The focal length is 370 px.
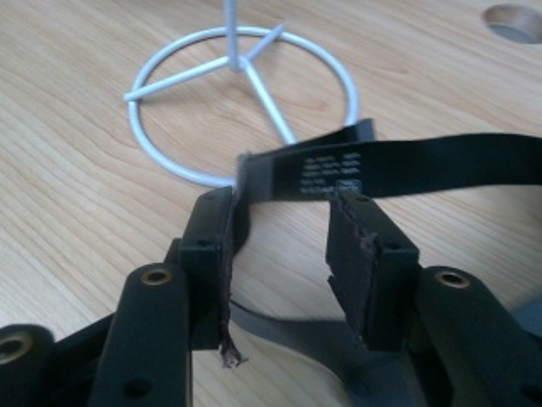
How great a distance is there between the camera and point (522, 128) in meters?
0.228

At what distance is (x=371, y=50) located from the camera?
260 millimetres

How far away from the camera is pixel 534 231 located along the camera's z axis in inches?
7.49

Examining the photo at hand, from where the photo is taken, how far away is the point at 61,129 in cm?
20.6

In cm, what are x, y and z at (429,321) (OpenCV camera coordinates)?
(2.7, 2.0, 6.5)

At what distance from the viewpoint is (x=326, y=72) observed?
24.4cm

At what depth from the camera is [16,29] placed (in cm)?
25.2

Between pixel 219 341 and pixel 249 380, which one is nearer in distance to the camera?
pixel 219 341

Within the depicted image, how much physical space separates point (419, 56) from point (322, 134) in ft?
0.367

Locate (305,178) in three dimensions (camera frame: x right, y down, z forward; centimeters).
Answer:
(1.7, -1.2, 18.6)

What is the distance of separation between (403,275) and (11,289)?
0.547 ft

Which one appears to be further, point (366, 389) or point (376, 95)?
point (376, 95)

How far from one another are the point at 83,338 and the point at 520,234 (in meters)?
0.201

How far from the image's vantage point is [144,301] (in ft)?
0.207

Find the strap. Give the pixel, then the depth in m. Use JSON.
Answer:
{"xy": [429, 173], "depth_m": 0.198}

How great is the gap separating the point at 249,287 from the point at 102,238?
0.075 meters

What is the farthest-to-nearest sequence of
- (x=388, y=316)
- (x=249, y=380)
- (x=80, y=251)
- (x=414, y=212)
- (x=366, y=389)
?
(x=414, y=212)
(x=80, y=251)
(x=249, y=380)
(x=366, y=389)
(x=388, y=316)

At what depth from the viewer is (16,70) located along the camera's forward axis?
23.0cm
